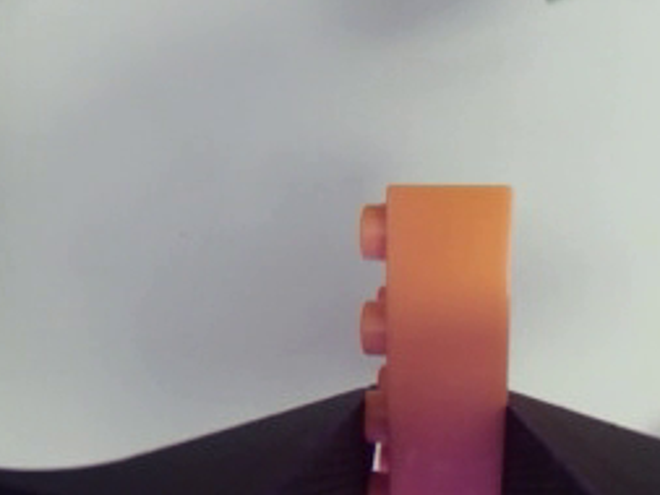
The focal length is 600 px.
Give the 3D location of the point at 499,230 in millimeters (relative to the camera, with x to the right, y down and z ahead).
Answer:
(30, -3, 101)

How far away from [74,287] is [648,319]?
193 millimetres

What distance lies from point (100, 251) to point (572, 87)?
17.9 cm

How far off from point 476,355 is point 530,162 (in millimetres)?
107

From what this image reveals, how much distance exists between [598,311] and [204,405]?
0.126 metres

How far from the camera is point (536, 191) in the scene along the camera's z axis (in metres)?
0.186

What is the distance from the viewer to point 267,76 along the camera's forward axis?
8.48 inches

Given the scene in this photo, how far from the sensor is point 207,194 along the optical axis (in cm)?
20.2

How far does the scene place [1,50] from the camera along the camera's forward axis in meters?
0.247

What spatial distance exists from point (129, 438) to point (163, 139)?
10.6 cm

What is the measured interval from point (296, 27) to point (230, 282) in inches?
4.07

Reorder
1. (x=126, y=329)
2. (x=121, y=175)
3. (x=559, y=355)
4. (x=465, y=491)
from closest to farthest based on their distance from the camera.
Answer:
(x=465, y=491)
(x=559, y=355)
(x=126, y=329)
(x=121, y=175)

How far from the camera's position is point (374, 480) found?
0.114m

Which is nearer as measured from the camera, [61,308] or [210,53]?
[61,308]

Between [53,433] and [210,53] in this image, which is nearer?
[53,433]

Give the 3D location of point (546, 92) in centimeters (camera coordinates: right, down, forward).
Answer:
(7.6, -5.6, 19.8)

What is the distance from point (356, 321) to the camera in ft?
0.590

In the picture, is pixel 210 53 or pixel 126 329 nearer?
pixel 126 329

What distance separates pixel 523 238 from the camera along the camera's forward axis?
0.181 m

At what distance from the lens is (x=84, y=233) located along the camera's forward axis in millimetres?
204

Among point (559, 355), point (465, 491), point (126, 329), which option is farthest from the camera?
point (126, 329)

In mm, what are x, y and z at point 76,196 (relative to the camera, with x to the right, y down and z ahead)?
(-96, -19, 210)

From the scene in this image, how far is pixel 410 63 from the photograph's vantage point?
20.9 centimetres
